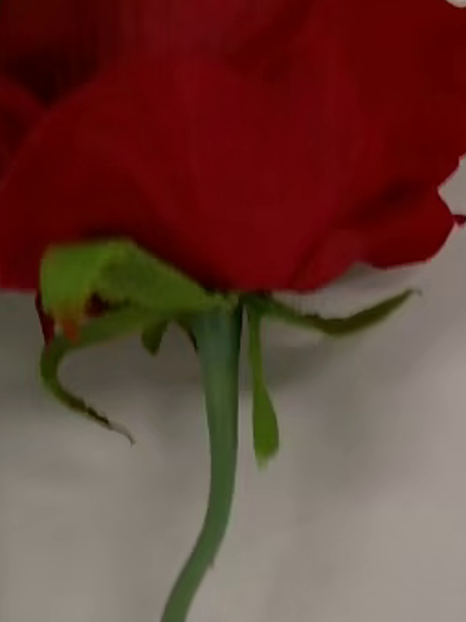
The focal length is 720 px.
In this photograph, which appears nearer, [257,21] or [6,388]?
[257,21]

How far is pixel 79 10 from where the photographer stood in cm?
9.8

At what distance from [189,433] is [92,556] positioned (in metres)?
0.035

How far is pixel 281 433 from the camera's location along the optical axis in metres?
0.156

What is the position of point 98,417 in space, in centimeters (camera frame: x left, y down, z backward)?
(2.9, 2.3, -16.1)

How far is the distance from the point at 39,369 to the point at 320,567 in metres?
0.075

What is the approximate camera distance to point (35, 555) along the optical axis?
16.3 centimetres

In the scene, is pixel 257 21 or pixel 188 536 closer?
pixel 257 21

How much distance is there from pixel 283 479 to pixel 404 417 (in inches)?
1.15

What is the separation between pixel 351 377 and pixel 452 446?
26mm

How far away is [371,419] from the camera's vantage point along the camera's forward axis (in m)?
0.152

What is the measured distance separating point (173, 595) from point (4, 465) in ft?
0.155

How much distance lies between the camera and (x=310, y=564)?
0.501 feet

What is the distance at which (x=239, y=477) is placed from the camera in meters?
0.156

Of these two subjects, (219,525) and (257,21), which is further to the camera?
(219,525)

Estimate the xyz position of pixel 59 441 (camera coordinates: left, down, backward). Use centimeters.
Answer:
(3.8, 2.9, -16.3)

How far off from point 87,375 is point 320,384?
0.052 m

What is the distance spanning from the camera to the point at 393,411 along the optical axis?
5.96 inches

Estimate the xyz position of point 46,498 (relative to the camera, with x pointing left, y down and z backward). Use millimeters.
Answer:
(41, 41, -163)

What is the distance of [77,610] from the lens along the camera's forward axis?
0.527 feet

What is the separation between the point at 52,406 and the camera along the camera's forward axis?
6.46 inches
